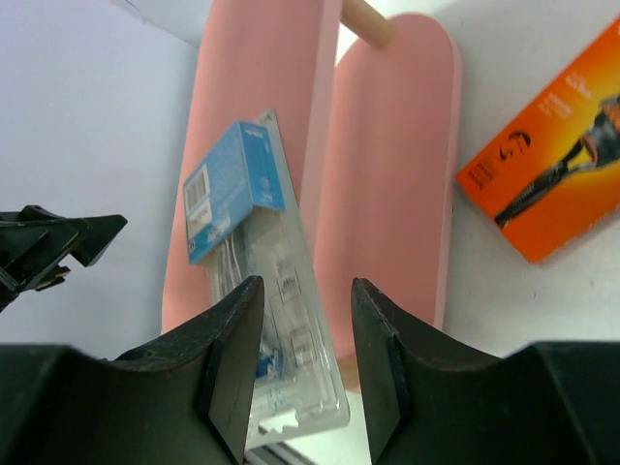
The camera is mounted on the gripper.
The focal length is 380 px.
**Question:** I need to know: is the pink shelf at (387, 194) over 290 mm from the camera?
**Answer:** Yes.

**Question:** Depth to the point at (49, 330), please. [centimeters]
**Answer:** 70.6 cm.

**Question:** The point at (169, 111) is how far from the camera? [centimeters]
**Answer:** 84.7 cm.

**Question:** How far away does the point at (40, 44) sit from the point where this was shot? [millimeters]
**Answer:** 686 mm.

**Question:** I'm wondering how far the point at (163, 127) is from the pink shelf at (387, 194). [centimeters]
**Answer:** 63.9 cm.

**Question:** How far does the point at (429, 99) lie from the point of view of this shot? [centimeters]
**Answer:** 35.9 cm.

